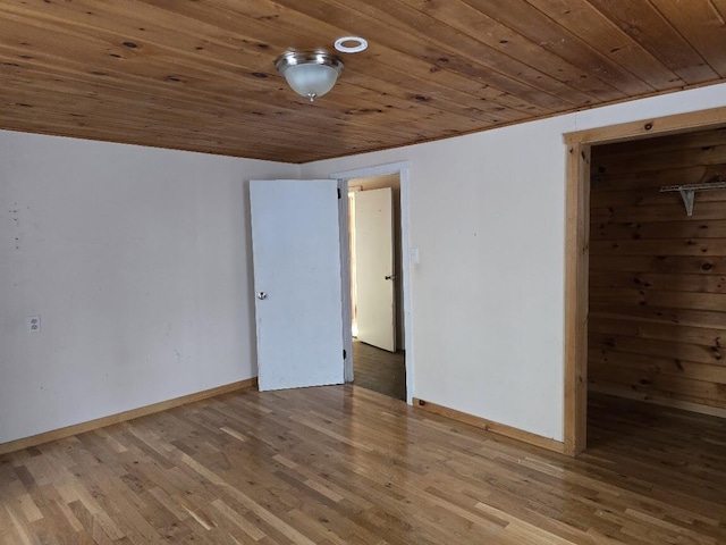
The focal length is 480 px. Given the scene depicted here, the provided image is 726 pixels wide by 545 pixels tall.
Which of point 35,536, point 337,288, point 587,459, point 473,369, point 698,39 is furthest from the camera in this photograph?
point 337,288

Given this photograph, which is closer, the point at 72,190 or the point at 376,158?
the point at 72,190

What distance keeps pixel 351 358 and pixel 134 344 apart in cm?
194

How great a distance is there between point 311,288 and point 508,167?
2.12 metres

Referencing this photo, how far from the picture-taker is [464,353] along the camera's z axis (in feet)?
11.7

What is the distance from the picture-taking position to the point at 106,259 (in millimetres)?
3645

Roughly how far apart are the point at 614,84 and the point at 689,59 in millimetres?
360

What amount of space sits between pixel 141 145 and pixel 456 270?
8.73ft

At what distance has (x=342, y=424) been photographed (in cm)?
358

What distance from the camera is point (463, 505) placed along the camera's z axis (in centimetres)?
248

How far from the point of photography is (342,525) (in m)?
2.34

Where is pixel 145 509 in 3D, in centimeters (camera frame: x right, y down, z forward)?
(-115, 125, 253)

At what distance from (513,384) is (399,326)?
98.6 inches

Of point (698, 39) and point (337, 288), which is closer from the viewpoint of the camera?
point (698, 39)

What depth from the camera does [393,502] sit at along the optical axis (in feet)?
8.29

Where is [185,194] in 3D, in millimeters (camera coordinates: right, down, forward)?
(-1521, -666, 4082)

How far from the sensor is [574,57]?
1.96 meters

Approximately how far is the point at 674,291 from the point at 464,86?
106 inches

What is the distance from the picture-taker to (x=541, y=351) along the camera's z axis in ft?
10.3

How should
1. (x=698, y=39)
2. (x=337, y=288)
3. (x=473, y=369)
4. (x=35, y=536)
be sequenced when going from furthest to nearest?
(x=337, y=288)
(x=473, y=369)
(x=35, y=536)
(x=698, y=39)

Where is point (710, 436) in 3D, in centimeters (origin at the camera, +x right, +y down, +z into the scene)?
(238, 112, 326)

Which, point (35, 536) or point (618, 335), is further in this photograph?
point (618, 335)

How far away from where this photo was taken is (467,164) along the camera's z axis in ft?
11.3
